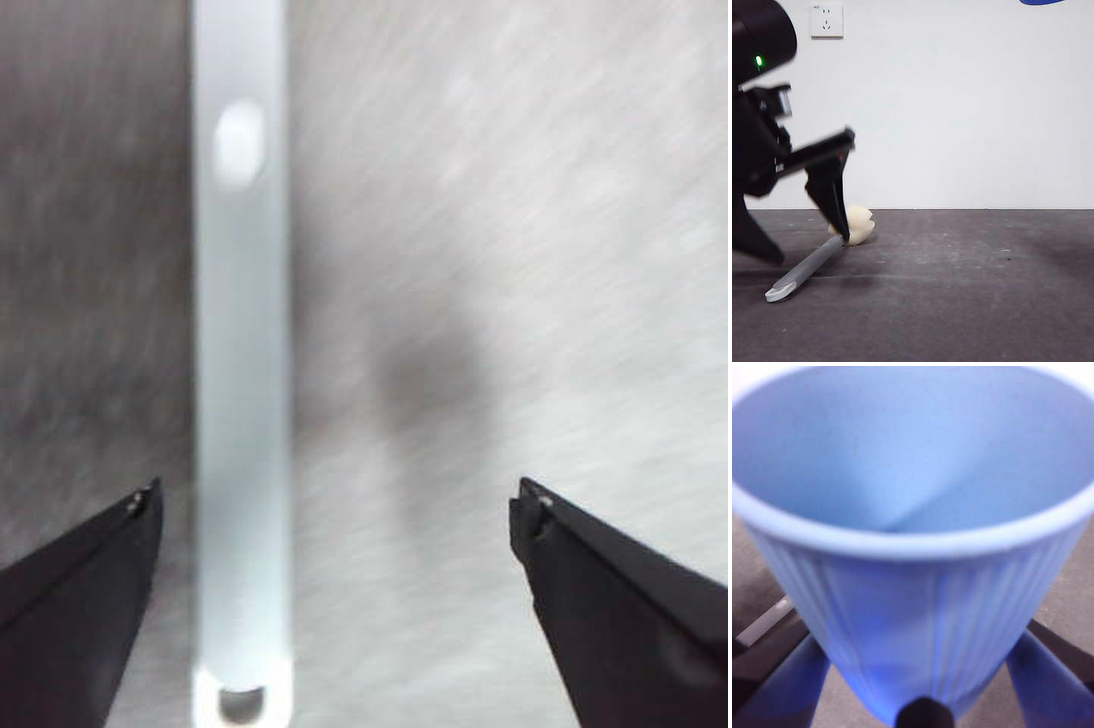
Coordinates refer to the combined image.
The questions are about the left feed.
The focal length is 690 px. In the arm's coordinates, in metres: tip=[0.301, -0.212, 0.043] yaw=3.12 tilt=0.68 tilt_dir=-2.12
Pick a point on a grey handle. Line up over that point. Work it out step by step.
Grey handle: at (240, 366)
Going straight down, the gripper lands at: (292, 507)
Offset right in the image ~ -0.014 m
Offset up in the image ~ 0.032 m
Image right, in the arm's axes = (cos(yaw), sin(yaw)) = (cos(3.12), sin(3.12)) = (-1.000, 0.022)
Image up, in the arm's axes = (-sin(yaw), cos(yaw)) = (-0.022, -1.000)
Move = offset right * image right + offset up * image up = -0.014 * (-1.000, 0.022) + 0.032 * (-0.022, -1.000) = (0.013, -0.032) m
Target = tip + move = (0.301, -0.212) + (0.013, -0.032) = (0.314, -0.244) m
Distance to move = sqrt(0.013**2 + (-0.032)**2) = 0.035 m
Lined up before the move (within 0.02 m)? 0.035 >= 0.02, so no
